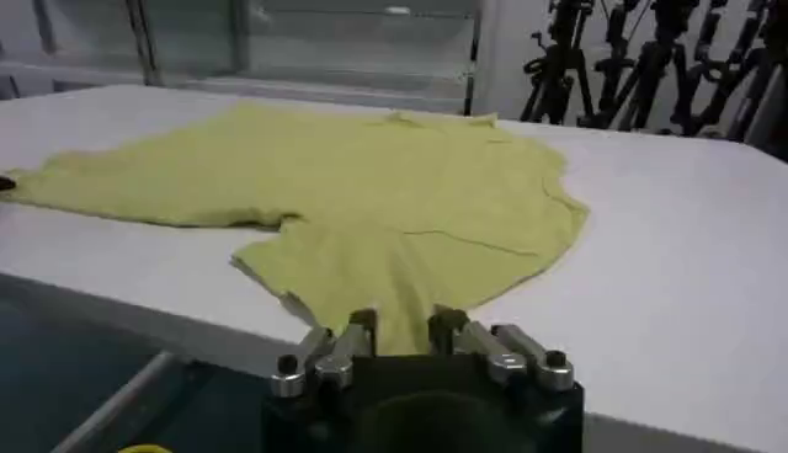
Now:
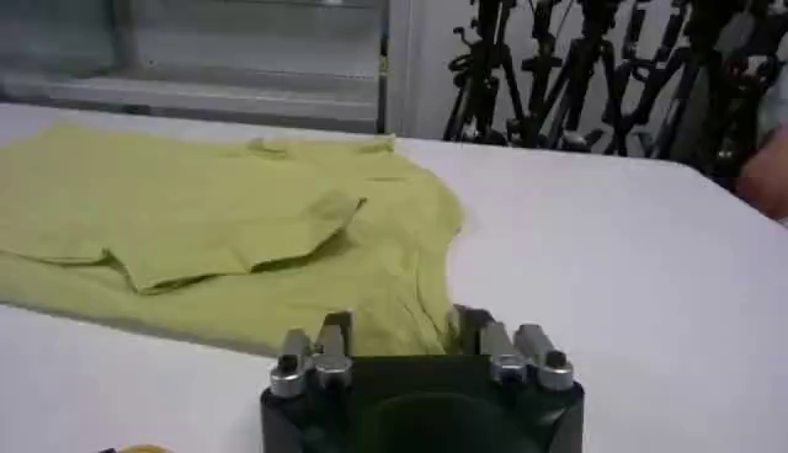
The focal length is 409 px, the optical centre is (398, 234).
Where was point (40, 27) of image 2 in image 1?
[188, 37]
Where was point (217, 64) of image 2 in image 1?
[316, 66]
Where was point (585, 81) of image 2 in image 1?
[655, 82]
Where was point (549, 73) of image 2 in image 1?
[621, 74]
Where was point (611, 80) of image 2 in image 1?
[682, 81]
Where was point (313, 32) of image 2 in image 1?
[402, 38]
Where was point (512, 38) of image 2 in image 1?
[586, 43]
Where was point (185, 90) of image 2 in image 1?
[297, 87]
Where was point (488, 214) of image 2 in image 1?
[579, 167]
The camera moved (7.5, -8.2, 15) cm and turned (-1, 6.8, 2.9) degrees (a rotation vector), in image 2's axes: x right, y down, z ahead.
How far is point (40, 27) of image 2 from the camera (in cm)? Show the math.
Match in image 1: (188, 37)
Lens distortion: small
Corrected for the turn = (188, 37) rotated by (1, -6.8, -2.9) degrees = (109, 26)
Parallax in x = 109 − 40 = 69 px
Pixels from centre = 109 − 398 = -289 px
Depth = (focal length × move right − pixels from centre × move ahead) / parallax = (409 × 7.5 − (-289) × 15) / 69 = (3067.5 − (-4335)) / 69 = 7402.5 / 69 = 107.3 cm
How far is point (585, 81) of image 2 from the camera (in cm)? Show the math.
Match in image 1: (655, 82)
Lens distortion: small
Corrected for the turn = (655, 82) rotated by (1, -6.8, -2.9) degrees = (586, 73)
Parallax in y = 73 − 81 = -8 px, too small to triangulate
Depth ≈ 107.8 cm
